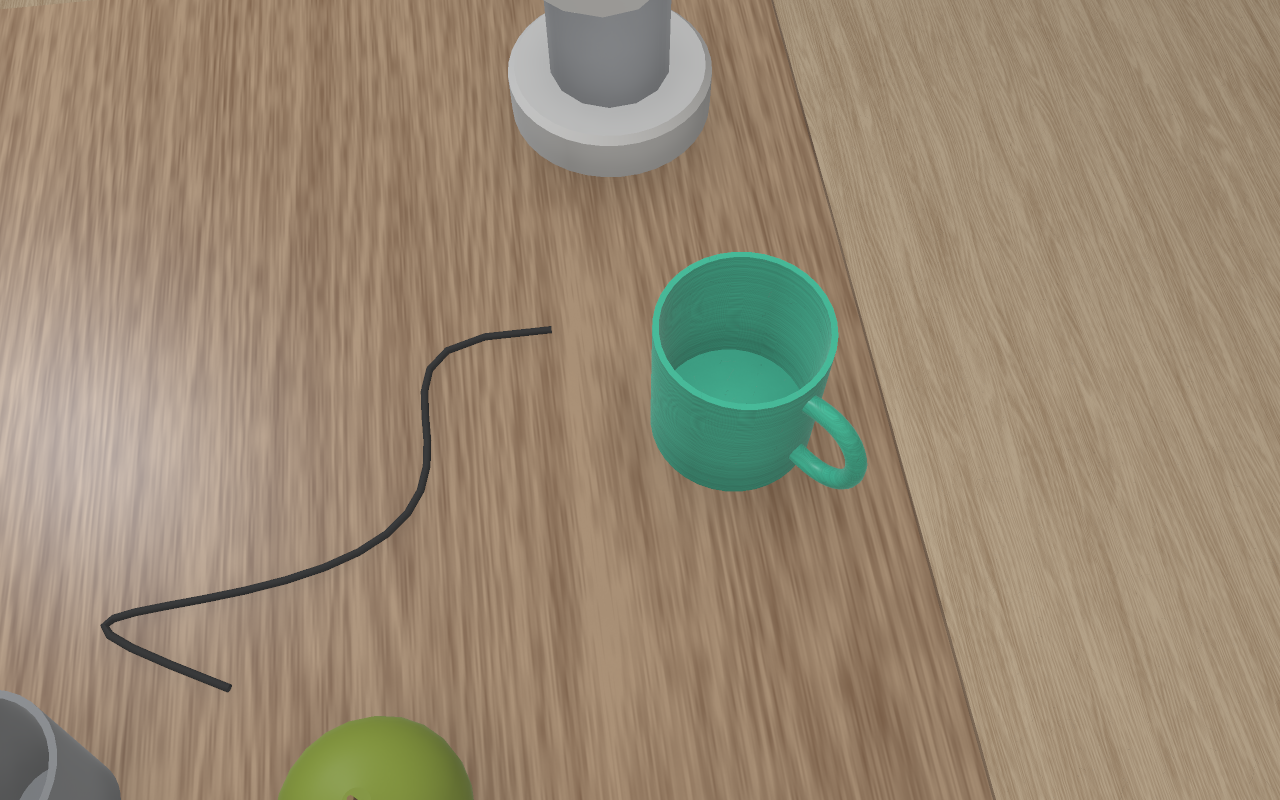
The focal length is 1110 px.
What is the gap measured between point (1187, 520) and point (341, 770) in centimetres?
126.9

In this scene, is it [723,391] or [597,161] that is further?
[597,161]

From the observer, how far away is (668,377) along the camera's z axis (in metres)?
0.497

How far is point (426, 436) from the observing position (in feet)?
1.879

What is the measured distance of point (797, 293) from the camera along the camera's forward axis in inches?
20.88

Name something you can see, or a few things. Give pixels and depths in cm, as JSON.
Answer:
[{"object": "mug", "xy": [746, 357], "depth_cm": 59.5}]

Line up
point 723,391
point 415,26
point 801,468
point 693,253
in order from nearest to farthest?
point 801,468 → point 723,391 → point 693,253 → point 415,26

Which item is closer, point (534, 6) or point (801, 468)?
point (801, 468)

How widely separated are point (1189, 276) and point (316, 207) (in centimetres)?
135.1

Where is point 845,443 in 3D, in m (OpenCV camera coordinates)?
(0.091, 0.019, 0.496)

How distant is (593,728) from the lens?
50.7 centimetres

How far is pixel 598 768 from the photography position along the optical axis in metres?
0.499

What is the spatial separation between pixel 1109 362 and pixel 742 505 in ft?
3.708

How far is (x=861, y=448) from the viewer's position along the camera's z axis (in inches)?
19.61

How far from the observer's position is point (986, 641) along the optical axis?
1.335 m

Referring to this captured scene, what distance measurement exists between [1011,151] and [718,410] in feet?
4.496

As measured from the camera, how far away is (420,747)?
1.454 ft

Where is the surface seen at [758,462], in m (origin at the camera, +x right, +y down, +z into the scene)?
(0.057, 0.030, 0.535)
